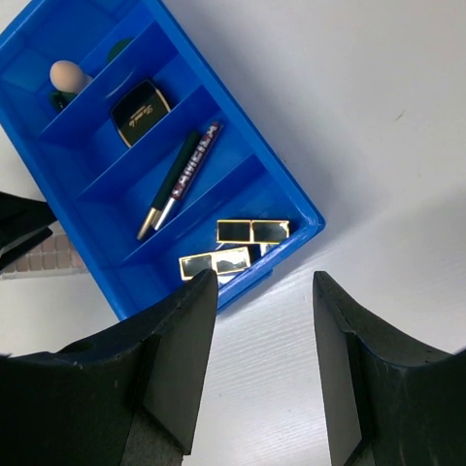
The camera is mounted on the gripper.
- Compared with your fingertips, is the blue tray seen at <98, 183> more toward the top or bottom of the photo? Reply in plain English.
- The blue tray seen at <98, 183> is closer to the top edge than the fingertips.
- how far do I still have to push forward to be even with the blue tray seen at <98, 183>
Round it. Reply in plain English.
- Roughly 20 centimeters ahead of the tips.
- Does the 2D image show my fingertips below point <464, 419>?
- No.
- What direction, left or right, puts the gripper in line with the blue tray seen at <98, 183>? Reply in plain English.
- Pretty sure it's left.
